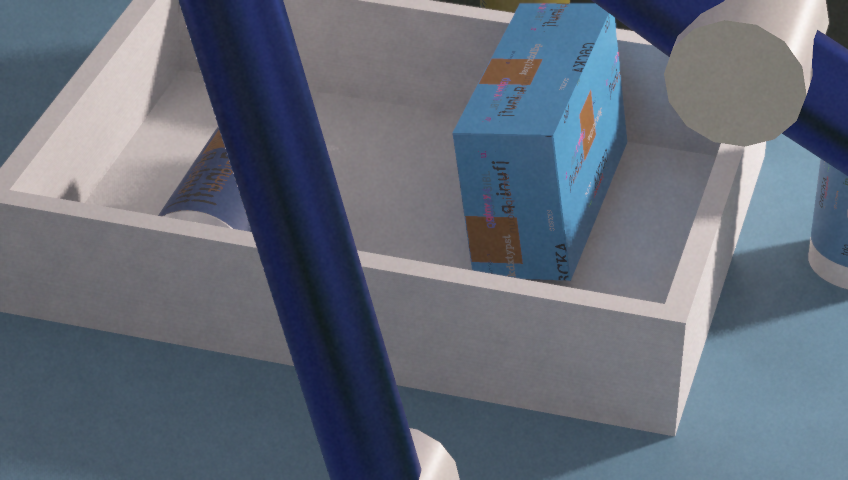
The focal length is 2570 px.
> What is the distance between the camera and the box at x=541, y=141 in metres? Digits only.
1.44
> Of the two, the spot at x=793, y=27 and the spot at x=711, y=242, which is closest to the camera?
spot at x=793, y=27
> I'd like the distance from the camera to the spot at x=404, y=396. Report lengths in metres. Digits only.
1.41
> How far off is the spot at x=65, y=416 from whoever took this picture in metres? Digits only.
1.39
